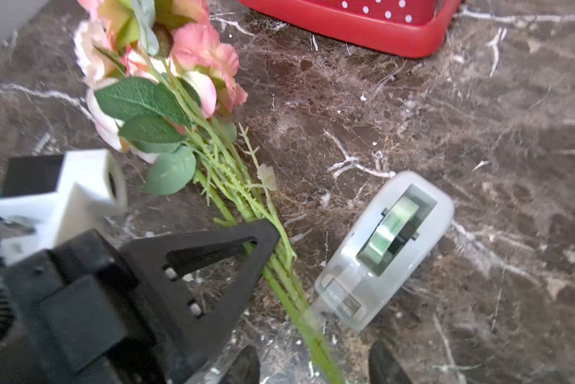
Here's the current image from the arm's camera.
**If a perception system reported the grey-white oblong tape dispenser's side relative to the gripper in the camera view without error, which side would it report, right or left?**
Right.

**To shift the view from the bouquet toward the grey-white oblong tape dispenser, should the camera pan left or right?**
Right.

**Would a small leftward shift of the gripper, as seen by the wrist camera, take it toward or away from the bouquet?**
Toward.

